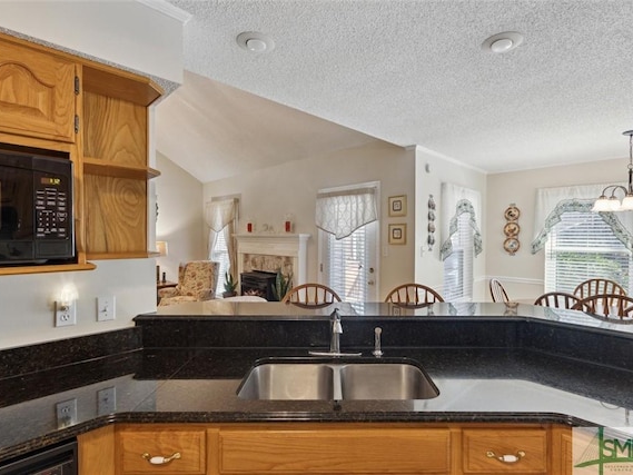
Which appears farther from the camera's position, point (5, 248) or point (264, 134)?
point (264, 134)

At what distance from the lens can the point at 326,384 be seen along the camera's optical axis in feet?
5.17

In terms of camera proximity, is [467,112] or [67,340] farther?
[467,112]

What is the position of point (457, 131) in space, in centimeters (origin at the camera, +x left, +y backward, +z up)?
(-138, -332, 103)

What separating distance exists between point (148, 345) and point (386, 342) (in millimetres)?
1194

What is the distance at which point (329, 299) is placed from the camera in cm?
445

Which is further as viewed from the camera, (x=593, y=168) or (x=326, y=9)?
(x=593, y=168)

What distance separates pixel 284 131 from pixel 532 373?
399cm

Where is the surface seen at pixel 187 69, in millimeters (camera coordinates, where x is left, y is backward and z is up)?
(812, -2229, 1062)

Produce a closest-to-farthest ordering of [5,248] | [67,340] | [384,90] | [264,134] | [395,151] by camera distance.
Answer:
1. [5,248]
2. [67,340]
3. [384,90]
4. [395,151]
5. [264,134]

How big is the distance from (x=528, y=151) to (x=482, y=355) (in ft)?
10.6

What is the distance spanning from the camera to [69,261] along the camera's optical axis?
4.45 ft

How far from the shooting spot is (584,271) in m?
4.26

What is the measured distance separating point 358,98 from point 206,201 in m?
5.40

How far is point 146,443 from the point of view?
3.64ft

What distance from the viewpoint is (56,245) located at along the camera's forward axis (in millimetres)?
1262

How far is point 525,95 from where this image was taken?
2432 mm

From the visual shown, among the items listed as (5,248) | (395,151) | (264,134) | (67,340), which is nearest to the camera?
(5,248)

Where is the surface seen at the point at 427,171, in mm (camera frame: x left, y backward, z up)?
(-1310, -4023, 771)

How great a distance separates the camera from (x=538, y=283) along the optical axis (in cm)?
468

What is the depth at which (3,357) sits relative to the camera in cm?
137

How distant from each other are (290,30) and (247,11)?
9.5 inches

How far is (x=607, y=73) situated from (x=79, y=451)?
125 inches
